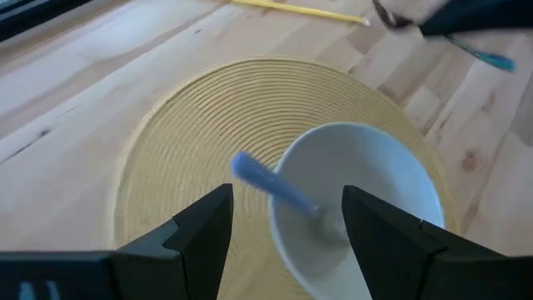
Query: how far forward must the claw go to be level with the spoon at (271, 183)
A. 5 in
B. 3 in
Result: B. 3 in
